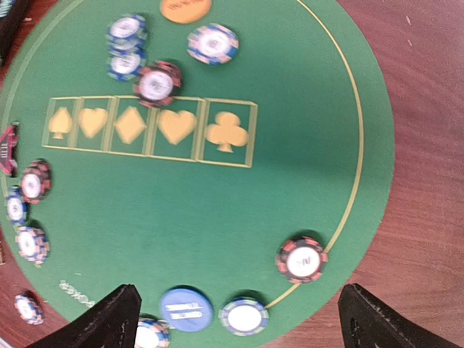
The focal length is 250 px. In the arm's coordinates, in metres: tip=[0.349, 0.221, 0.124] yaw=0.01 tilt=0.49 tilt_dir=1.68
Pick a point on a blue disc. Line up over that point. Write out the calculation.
Blue disc: pixel (187, 311)
Going straight down, the gripper lands at: (246, 245)
Gap right in the picture ≈ -0.055 m
Gap up in the picture ≈ -0.063 m
Picture right, in the arm's axes = (cos(yaw), sin(yaw)) = (cos(0.01), sin(0.01)) = (1.000, 0.010)
Picture up, in the arm's axes = (-sin(yaw), cos(yaw)) = (-0.010, 1.000)
Move = gap right · picture right + gap up · picture up = -0.055 · (1.000, 0.010) + (-0.063) · (-0.010, 1.000) = (-0.054, -0.064) m
Target = tip + move = (0.349, 0.221) + (-0.054, -0.064) = (0.295, 0.157) m
Length of the move = √((-0.054)² + (-0.064)²) = 0.084 m
Already lined up (within 0.02 m)? 0.084 ≥ 0.02, so no
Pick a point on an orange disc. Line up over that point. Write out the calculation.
Orange disc: pixel (179, 11)
Going straight down, the gripper lands at: (246, 245)
Gap right in the picture ≈ -0.061 m
Gap up in the picture ≈ 0.228 m
Picture right, in the arm's axes = (cos(yaw), sin(yaw)) = (cos(0.01), sin(0.01)) = (1.000, 0.010)
Picture up, in the arm's axes = (-sin(yaw), cos(yaw)) = (-0.010, 1.000)
Move = gap right · picture right + gap up · picture up = -0.061 · (1.000, 0.010) + 0.228 · (-0.010, 1.000) = (-0.063, 0.227) m
Target = tip + move = (0.349, 0.221) + (-0.063, 0.227) = (0.286, 0.448) m
Length of the move = √((-0.063)² + 0.227²) = 0.236 m
Already lined up (within 0.02 m)? 0.236 ≥ 0.02, so no
